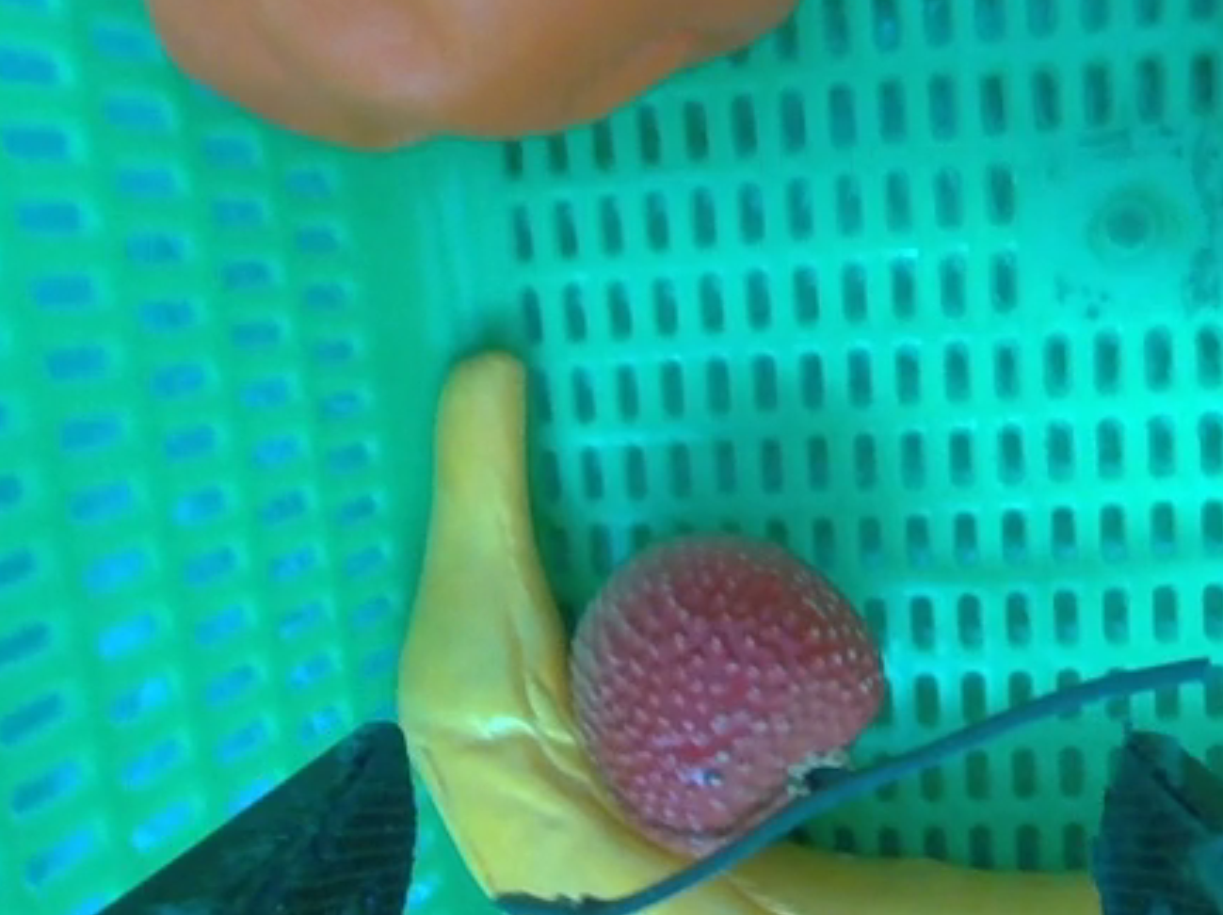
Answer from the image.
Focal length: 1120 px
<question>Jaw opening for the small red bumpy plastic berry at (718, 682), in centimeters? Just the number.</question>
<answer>3.8</answer>
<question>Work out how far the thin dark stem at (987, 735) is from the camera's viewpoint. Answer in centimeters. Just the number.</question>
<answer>15.6</answer>
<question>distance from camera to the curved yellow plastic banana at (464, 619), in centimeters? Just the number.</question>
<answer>14.9</answer>
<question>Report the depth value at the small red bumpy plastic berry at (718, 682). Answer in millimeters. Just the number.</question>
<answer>138</answer>
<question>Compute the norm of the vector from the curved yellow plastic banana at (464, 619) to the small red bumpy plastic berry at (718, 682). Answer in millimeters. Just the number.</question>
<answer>37</answer>
